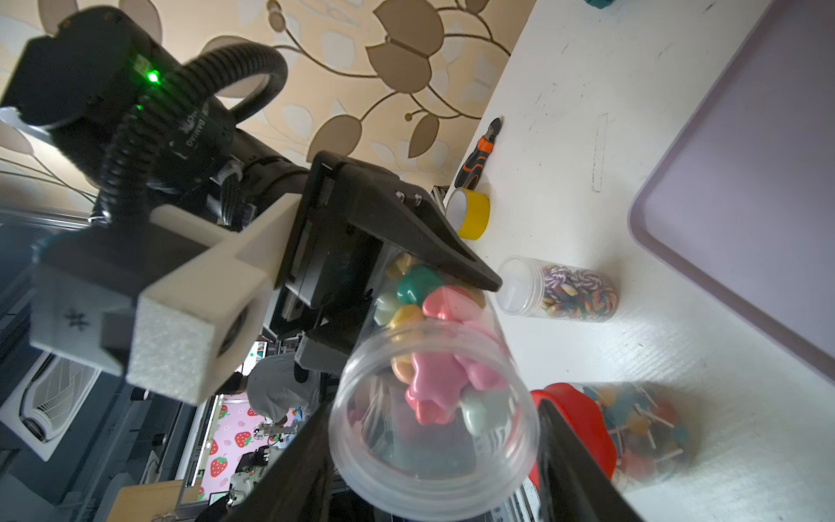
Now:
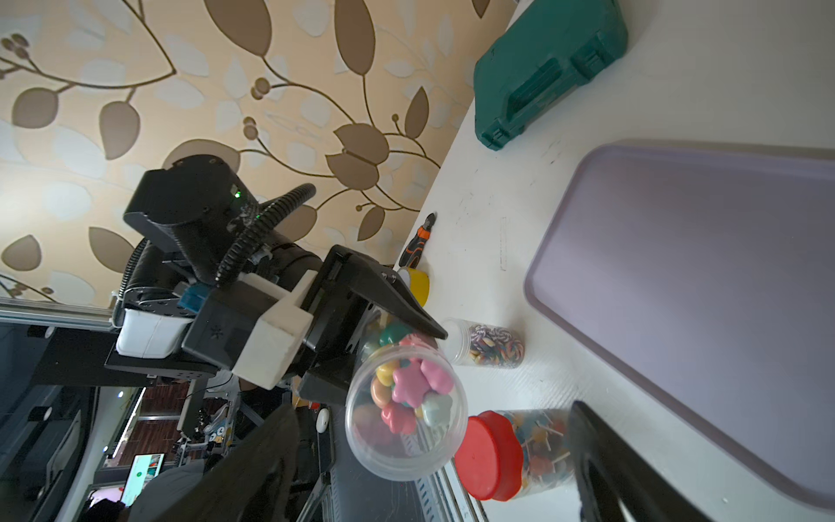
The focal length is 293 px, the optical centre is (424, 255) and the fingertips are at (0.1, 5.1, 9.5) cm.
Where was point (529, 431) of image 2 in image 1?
[622, 416]
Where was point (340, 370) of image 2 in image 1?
[353, 328]
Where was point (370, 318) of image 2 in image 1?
[390, 257]
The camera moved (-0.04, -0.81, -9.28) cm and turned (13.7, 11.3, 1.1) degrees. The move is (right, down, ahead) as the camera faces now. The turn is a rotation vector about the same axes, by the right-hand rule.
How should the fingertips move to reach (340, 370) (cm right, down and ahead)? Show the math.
In image 1: (353, 328)
Lens distortion: small
Without the rotation = (353, 328) rotated by (-13.7, -11.3, -1.1) degrees = (279, 420)
Parallax in x = 279 - 340 = -61 px
Pixels from centre = 279 - 424 = -145 px
Depth = (focal length * move right - pixels from centre * move ahead) / parallax = (293 * (-0.04) - (-145) * (-9.28)) / (-61) = (-11.72 - 1345.6) / (-61) = -1357.32 / (-61) = 22.3 cm
Right of the camera ~ -6.4 cm
Down from the camera ~ 8.2 cm
Offset = (right, down, depth) - fingertips = (-6.4, 8.2, 22.3) - (0.1, 5.1, 9.5) = (-6.5, 3.1, 12.8) cm
Between the fingers? no
